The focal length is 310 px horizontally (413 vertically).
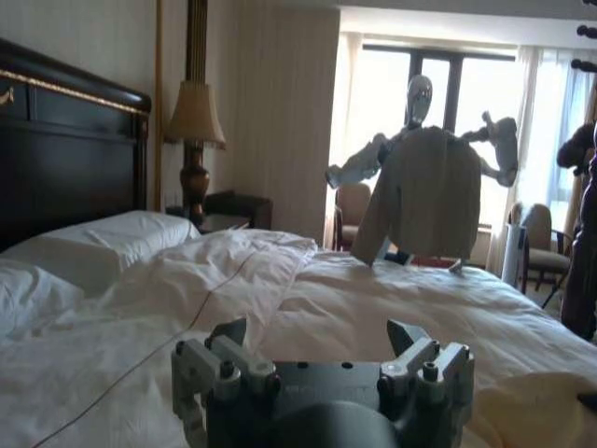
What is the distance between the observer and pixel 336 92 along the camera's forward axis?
3585mm

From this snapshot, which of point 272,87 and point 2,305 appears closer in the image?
point 2,305

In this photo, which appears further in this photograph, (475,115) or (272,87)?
(475,115)

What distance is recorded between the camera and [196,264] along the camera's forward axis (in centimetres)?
105.4

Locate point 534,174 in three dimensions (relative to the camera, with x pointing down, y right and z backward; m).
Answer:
(-0.546, 3.186, -4.126)

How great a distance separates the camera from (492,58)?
14.156 ft

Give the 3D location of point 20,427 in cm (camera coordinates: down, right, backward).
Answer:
(21.3, -39.9, -42.8)

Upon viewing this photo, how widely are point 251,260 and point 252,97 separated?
271.1 centimetres

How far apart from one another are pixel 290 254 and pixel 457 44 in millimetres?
4175

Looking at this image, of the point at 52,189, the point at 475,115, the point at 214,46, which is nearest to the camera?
the point at 52,189

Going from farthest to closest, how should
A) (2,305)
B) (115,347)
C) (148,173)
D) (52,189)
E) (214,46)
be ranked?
(214,46)
(148,173)
(52,189)
(2,305)
(115,347)

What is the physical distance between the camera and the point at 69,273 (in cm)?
104.2

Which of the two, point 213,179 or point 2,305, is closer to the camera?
point 2,305

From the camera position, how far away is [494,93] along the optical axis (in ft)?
14.185

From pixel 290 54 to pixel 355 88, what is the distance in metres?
1.309

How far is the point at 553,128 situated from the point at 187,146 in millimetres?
4643

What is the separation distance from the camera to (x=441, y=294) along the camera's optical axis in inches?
49.70

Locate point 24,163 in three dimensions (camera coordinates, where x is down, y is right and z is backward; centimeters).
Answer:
(-18.7, -109.5, -118.8)

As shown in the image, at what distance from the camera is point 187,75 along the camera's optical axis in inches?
95.02

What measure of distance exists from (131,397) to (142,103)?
5.560 ft

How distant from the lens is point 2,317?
2.523 ft

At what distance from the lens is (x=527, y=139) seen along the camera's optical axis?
410.3cm

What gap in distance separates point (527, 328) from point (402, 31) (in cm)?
349.7
